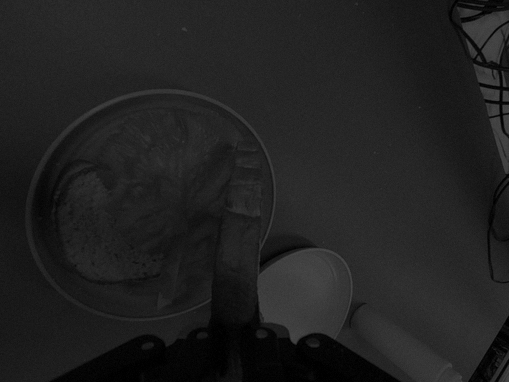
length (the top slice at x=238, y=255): 9 centimetres
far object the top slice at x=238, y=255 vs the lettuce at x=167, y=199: the lettuce
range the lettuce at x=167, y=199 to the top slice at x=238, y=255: 9 centimetres
